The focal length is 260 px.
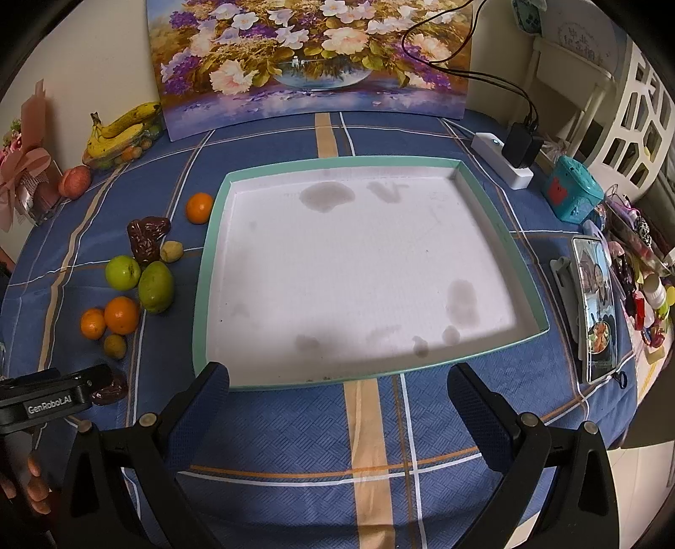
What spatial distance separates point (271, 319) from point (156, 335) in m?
0.12

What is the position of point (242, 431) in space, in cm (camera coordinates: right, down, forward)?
(-7.1, 10.7, 16.5)

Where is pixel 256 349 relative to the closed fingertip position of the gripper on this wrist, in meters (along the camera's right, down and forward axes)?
(-0.065, 0.011, 0.066)

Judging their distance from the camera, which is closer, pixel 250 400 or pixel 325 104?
pixel 250 400

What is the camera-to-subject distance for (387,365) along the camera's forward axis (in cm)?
19.0

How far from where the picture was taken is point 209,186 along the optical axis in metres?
0.29

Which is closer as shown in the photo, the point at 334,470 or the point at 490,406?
the point at 490,406

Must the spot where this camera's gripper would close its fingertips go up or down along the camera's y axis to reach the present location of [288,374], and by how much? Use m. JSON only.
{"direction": "down", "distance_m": 0.028}

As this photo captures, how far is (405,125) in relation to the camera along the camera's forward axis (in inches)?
14.44

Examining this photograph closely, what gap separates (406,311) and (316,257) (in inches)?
3.71

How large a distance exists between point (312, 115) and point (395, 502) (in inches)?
20.79

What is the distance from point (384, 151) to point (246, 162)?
189 millimetres

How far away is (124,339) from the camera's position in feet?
0.62

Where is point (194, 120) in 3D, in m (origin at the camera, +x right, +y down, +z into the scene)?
(-0.267, -0.318, 0.355)

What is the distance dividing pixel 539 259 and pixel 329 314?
0.848ft

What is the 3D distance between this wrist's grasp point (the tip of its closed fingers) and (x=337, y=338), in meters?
0.07

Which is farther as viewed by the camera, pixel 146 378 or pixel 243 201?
pixel 243 201

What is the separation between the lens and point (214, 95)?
0.33 m

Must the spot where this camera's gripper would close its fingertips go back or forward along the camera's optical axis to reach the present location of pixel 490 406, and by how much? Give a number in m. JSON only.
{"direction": "back", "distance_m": 0.061}

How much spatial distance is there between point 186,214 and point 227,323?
145 mm

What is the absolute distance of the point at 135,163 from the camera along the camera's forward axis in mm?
350

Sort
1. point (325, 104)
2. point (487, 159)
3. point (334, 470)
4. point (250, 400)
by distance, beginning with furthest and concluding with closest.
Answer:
point (325, 104) > point (487, 159) > point (250, 400) > point (334, 470)

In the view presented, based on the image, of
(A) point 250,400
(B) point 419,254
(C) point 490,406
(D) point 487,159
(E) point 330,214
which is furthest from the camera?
(D) point 487,159

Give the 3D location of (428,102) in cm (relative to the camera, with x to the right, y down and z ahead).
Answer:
(17.4, -35.4, 37.3)

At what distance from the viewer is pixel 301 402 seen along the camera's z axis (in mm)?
178

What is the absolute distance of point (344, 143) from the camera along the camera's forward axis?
32.1 cm

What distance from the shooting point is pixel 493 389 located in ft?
0.58
